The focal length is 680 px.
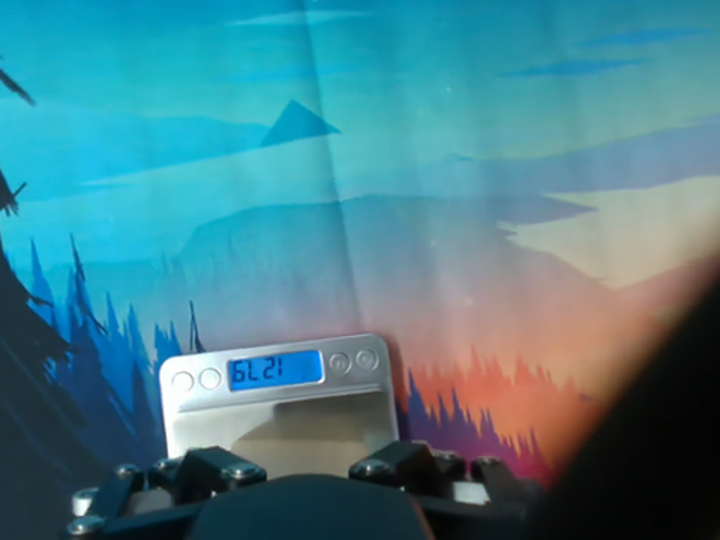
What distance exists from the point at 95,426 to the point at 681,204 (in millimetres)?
296

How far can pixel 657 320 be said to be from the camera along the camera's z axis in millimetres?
329

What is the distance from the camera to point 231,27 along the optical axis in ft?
1.051

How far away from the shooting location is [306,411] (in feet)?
1.025

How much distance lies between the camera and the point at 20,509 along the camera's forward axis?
31.4 cm

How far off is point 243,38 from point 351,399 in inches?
7.02

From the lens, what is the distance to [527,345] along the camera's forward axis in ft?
1.069

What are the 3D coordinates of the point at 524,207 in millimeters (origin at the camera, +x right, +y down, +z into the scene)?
(78, -30, 326)

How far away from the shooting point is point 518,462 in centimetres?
32.6

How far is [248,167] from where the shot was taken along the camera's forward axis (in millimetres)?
320

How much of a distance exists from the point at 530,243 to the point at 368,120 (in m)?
0.096

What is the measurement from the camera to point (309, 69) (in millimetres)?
322

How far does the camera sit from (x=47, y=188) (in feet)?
1.035

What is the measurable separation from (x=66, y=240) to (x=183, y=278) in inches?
2.30

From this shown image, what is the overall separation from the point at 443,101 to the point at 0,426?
10.26 inches

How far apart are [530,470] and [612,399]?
5.1cm

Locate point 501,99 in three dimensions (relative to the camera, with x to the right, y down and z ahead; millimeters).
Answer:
(67, -81, 326)

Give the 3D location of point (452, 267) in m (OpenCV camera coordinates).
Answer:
(0.044, -0.001, 0.325)
